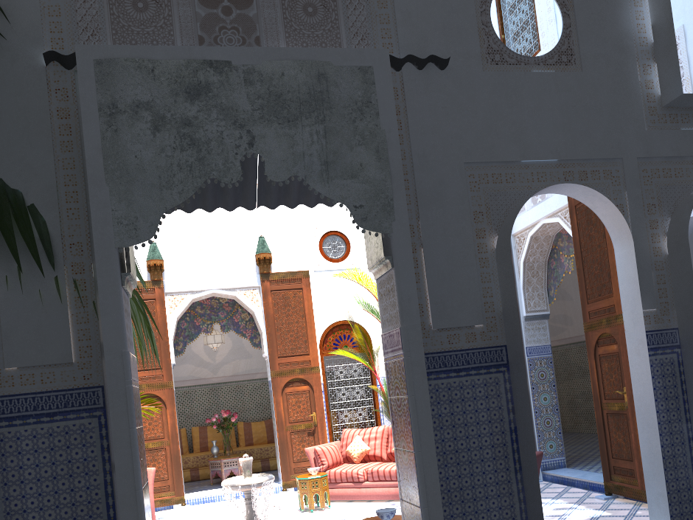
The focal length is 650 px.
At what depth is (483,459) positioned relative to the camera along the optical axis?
9.52 ft

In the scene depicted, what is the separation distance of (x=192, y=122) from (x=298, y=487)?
4054mm

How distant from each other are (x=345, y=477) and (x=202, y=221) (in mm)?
3375

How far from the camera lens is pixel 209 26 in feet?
10.0

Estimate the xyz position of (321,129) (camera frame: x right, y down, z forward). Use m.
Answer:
(-0.10, -0.52, 2.75)

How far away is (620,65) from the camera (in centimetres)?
352

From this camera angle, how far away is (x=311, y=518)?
5372 mm

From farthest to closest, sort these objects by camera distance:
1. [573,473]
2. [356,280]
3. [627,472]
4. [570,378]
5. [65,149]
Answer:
[570,378]
[356,280]
[573,473]
[627,472]
[65,149]

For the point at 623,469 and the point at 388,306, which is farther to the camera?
the point at 623,469

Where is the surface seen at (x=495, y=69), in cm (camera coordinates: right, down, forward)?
(73, -92, 336)

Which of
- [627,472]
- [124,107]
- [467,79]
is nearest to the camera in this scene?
[124,107]

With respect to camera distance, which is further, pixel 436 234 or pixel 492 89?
pixel 492 89

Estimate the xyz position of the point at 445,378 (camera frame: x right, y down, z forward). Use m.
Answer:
(0.46, 0.54, 2.95)

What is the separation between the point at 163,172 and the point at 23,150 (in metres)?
0.66

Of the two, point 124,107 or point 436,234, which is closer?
point 124,107

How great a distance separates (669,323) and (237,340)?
7.17 meters

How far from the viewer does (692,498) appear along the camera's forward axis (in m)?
3.10

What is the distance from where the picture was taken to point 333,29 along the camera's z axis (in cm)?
320

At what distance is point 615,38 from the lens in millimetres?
3552

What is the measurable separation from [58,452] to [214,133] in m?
1.42

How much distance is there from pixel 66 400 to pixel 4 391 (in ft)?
0.78

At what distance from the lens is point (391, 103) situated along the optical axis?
2865mm

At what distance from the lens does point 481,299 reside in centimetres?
307
